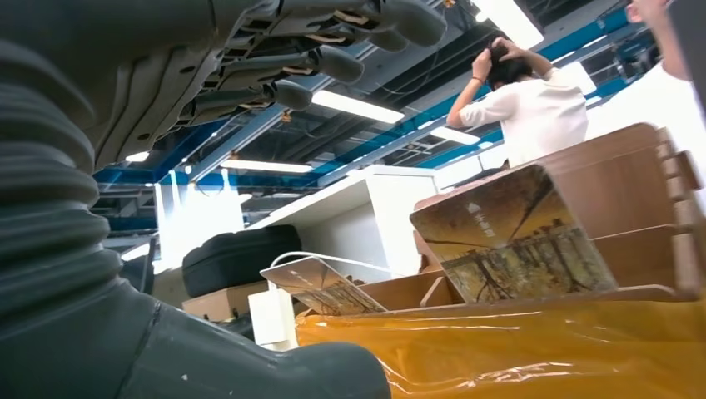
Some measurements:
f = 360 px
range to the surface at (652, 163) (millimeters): 189
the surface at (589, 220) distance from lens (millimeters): 210
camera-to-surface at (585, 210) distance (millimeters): 211
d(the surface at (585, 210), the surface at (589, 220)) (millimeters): 6
